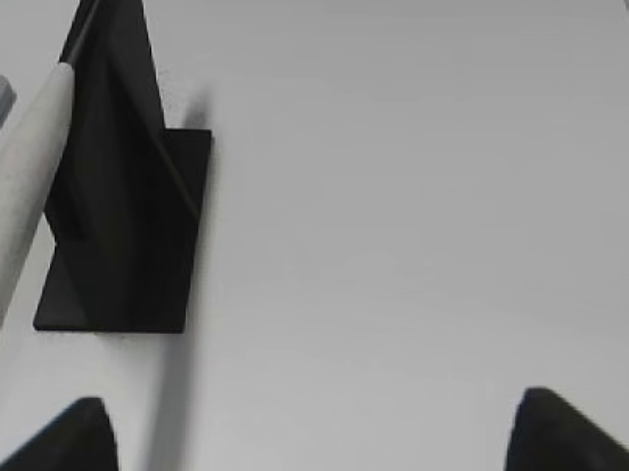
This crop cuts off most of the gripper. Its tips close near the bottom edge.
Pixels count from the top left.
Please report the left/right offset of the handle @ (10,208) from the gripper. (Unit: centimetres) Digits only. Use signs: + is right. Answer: -10.1
